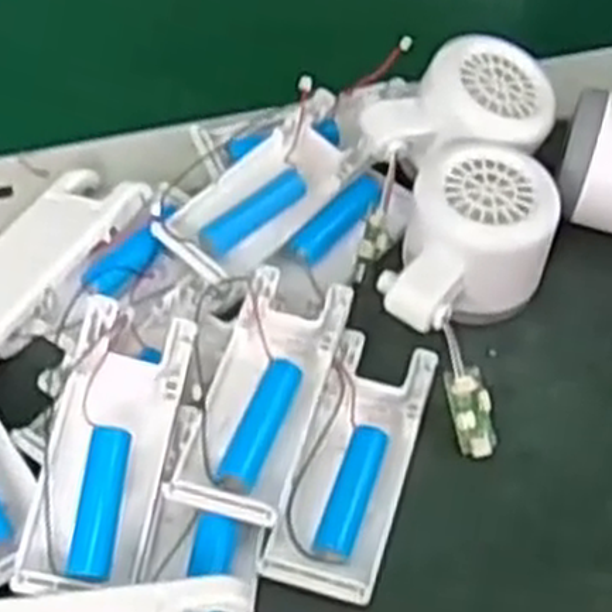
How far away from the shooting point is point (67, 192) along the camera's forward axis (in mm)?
458

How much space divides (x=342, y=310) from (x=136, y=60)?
1.656ft

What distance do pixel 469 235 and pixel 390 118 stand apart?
6.8 centimetres

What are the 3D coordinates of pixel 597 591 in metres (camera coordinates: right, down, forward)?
(0.102, 0.100, 0.375)

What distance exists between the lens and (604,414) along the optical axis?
16.48 inches

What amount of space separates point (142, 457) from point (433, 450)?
0.106 metres

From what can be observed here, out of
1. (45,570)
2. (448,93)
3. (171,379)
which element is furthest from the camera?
(448,93)

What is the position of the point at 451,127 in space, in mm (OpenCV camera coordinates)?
(61, -74, 444)

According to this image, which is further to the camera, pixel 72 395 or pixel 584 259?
pixel 584 259

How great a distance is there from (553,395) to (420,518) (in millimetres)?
77

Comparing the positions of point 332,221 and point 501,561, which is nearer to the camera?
point 501,561

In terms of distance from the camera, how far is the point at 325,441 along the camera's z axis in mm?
399

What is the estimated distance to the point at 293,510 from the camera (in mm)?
389

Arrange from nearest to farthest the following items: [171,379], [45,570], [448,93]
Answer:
[45,570]
[171,379]
[448,93]

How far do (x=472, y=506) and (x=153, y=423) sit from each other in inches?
4.68

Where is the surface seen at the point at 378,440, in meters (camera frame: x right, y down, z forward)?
(0.026, 0.049, 0.393)

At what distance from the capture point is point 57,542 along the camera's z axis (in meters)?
0.363

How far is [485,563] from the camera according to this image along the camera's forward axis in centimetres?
37.9

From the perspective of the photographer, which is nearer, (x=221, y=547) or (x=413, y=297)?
(x=221, y=547)

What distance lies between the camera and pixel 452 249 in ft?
1.359

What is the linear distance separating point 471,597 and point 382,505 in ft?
0.145

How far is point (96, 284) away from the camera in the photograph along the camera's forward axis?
0.428 m

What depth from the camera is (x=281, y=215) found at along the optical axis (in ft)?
1.468
